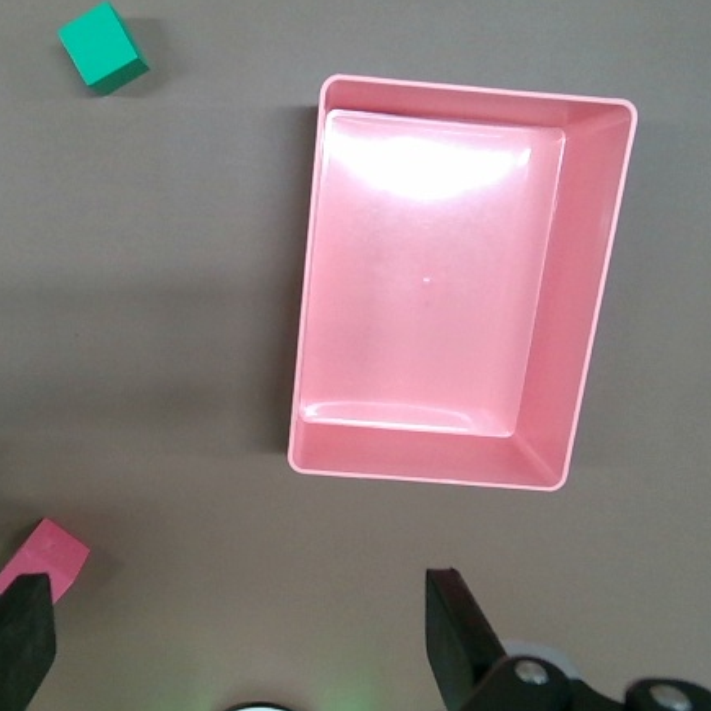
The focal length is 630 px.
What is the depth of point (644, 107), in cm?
56.1
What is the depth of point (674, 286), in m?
0.60
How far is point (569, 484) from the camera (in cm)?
65.1
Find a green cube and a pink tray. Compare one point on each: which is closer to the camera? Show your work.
Green cube: pixel (98, 43), depth ≈ 50.7 cm
Pink tray: pixel (465, 206), depth ≈ 58.4 cm
Comparison: 50.7 < 58.4
Closer: green cube
